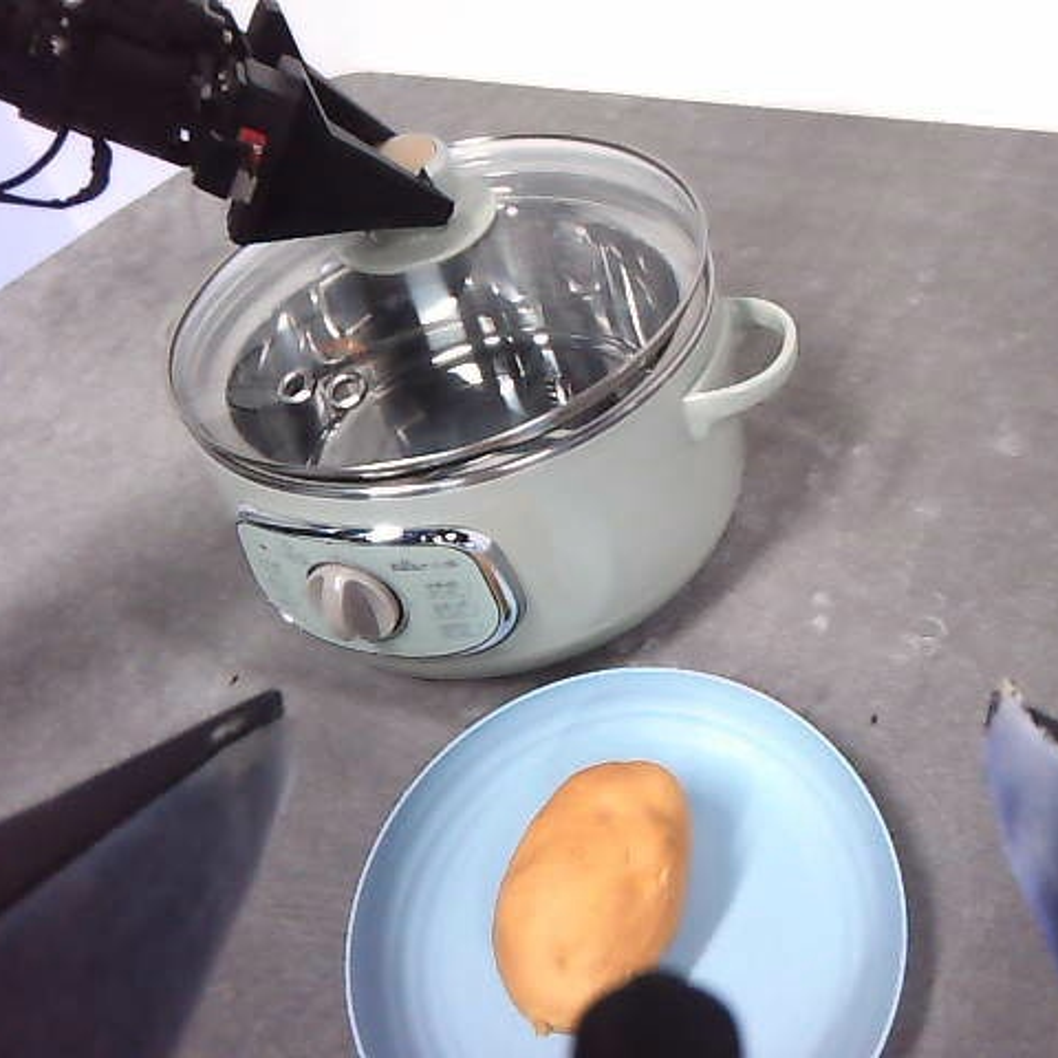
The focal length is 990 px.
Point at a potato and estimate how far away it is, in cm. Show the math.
Location: (591, 893)
Endpoints: (515, 857), (673, 936)
Apparent size = sqrt((673 - 515)^2 + (936 - 857)^2) = 177 px
Real size ≈ 6.0 cm
Depth = focal length * real size / apparent size = 990 * 6.0 / 177 = 33.6 cm
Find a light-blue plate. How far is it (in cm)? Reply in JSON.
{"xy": [792, 935], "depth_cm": 36.0}
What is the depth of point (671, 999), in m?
0.351
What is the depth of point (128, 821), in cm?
9.4
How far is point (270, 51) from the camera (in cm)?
39.4
